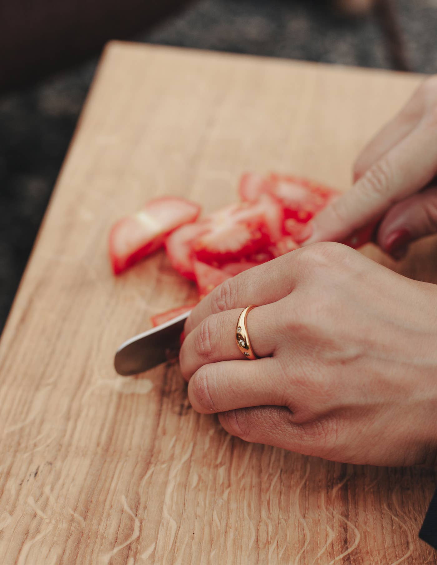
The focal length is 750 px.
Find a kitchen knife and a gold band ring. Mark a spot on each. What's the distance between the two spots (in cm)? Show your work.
Kitchen knife: at (149, 347), depth: about 31.5 cm
Gold band ring: at (244, 334), depth: about 27.7 cm
Gap across the image: about 4.0 cm
Depth gap = 31.5 - 27.7 = 3.8 cm
Straight-line distance = sqrt(gap across the image^2 + depth gap^2) = sqrt(4.0^2 + 3.8^2) = 5.5 cm
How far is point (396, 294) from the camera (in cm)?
27.7
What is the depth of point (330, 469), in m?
0.306
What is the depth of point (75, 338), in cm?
33.7
